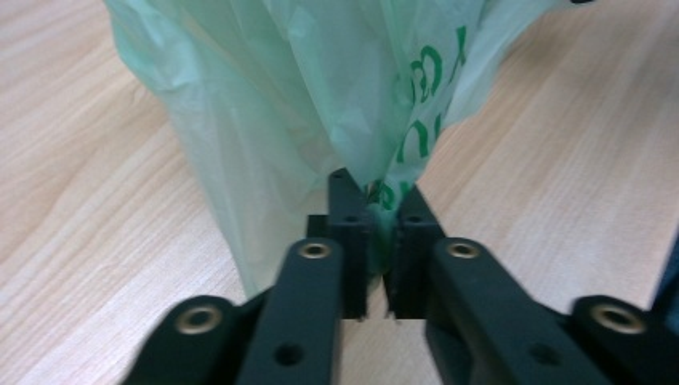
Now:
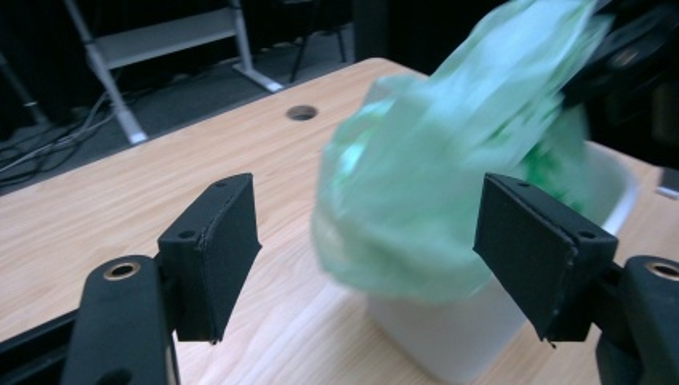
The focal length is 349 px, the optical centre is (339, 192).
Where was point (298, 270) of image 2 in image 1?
[142, 96]
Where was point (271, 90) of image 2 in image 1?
out of view
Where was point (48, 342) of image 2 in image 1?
on the gripper
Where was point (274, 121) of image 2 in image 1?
out of view
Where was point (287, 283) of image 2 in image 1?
[124, 114]
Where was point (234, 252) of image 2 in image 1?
on the gripper
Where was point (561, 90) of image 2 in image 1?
moved
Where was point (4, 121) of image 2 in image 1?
out of view
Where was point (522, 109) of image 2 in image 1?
moved
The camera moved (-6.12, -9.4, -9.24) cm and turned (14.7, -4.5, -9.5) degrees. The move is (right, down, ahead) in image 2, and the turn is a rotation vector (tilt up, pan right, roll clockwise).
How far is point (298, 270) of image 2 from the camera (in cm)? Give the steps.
Match in image 1: (142, 96)
Lens distortion: small
Without the rotation = (142, 96) rotated by (-14.7, 4.5, 9.5) degrees = (194, 163)
Parallax in y = 163 - 270 = -107 px
Pixels from centre = 163 - 192 = -29 px
Depth = (focal length * move down - pixels from centre * move ahead) / parallax = (349 * (-9.4) - (-29) * (-9.24)) / (-107) = (-3280.6 - 267.96) / (-107) = -3548.56 / (-107) = 33.2 cm
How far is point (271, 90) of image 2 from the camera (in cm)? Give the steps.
Match in image 1: out of view, so can't triangulate
Estimated depth ≈ 201.2 cm
